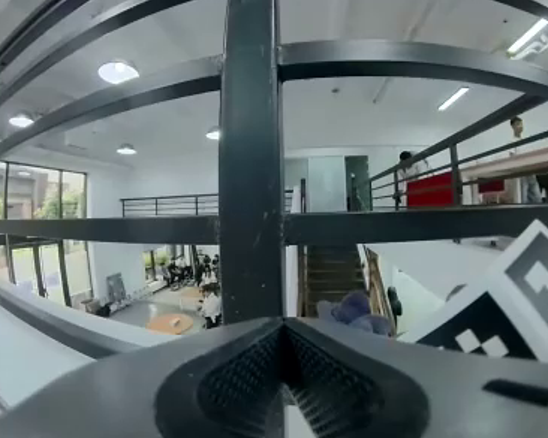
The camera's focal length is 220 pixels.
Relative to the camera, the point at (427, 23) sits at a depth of 253 centimetres.
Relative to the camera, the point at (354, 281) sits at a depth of 450 centimetres.
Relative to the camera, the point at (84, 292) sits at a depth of 586 centimetres.
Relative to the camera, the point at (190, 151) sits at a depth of 697 centimetres.
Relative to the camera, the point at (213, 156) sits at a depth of 695 centimetres.
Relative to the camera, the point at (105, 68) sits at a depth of 200 centimetres.
